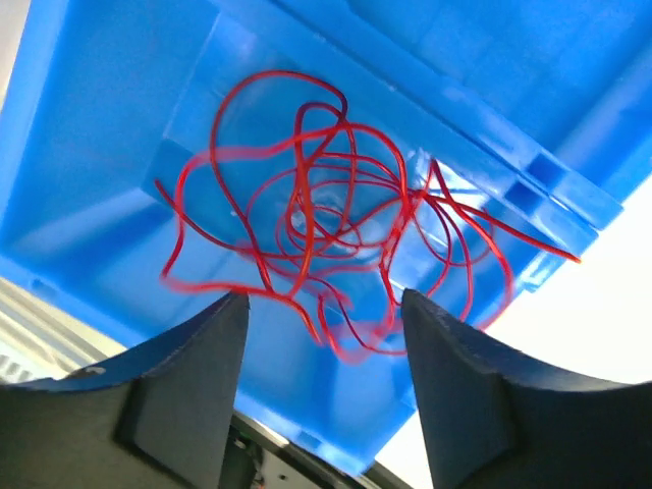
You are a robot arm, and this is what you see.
> In this image, how far are the gripper's fingertips from the blue bin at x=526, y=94?
About 6.7 inches.
